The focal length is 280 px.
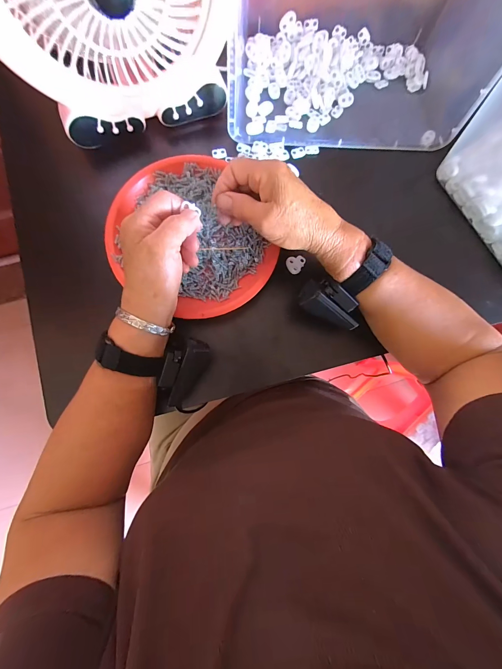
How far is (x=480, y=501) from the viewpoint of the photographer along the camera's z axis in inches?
6.75

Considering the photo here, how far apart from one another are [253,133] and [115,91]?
6.46 inches

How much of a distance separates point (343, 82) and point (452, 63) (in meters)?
0.136

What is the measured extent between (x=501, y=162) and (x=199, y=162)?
379 mm

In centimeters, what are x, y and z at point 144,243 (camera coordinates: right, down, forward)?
(-8.8, -7.5, 23.4)

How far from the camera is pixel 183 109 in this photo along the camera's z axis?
0.351 m

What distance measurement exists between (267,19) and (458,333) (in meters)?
0.455

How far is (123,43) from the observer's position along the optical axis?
28.1 centimetres

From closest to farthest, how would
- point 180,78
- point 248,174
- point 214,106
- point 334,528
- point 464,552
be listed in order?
point 464,552
point 334,528
point 248,174
point 180,78
point 214,106

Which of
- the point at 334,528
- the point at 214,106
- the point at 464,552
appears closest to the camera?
the point at 464,552

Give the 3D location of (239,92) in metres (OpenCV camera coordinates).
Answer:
(-0.015, -0.314, 0.369)

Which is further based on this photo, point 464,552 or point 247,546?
point 247,546

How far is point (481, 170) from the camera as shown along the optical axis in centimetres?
35.7

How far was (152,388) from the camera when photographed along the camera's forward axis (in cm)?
28.2

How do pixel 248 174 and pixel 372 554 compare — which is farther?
pixel 248 174

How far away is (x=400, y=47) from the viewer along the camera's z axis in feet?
1.290

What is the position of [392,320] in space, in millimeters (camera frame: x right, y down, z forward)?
(149, -14, 300)

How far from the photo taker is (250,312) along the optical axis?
34.6 centimetres

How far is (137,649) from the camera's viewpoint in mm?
155

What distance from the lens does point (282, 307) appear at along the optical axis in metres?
0.352

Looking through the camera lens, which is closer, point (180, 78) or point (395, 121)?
point (180, 78)

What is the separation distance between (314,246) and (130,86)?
0.281 meters

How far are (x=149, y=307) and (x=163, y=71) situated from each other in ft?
0.946
